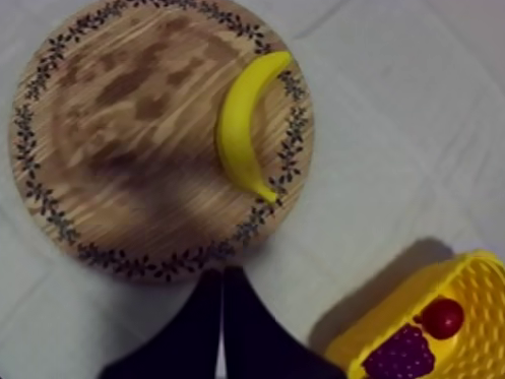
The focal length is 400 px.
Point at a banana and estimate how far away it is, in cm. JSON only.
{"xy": [235, 143], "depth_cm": 35.0}
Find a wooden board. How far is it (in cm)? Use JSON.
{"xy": [135, 203], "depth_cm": 36.0}
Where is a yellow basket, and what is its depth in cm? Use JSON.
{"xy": [484, 353], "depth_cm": 36.4}
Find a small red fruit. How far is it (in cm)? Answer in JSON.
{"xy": [441, 319], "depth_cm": 36.7}
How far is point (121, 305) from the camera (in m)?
0.35
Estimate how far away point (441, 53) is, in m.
0.44
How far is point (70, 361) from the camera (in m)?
0.34
